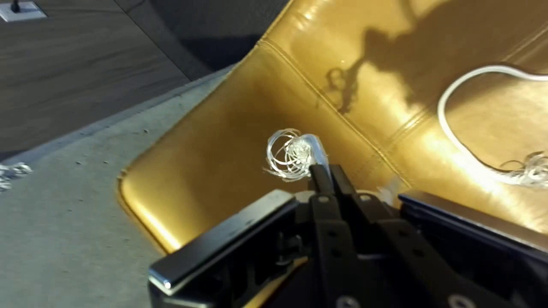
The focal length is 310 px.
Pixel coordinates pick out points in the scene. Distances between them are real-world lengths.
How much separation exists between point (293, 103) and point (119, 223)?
24.5 cm

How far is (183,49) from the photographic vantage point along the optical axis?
1492 mm

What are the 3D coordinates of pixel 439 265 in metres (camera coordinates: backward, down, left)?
(-0.081, 0.029, -0.043)

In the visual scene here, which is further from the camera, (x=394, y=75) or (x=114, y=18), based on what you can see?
(x=114, y=18)

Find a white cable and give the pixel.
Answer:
[316, 148]

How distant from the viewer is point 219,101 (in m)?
0.347

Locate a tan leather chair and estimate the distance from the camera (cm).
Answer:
[222, 166], 30.9 cm

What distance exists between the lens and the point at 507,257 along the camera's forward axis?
0.098 metres

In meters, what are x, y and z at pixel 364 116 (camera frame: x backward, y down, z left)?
(-0.406, -0.048, -0.117)

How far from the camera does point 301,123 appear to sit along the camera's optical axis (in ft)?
1.278

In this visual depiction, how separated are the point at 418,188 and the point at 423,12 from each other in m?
0.210

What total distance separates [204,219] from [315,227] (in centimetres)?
19.5

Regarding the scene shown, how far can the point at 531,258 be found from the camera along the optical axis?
0.304 feet

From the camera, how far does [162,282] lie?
8.3cm

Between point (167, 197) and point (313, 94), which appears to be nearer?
point (167, 197)

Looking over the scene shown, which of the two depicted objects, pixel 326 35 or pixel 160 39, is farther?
pixel 160 39

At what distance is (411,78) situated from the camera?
36.9 cm

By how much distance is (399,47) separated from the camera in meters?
0.361

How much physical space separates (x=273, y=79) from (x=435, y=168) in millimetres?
232
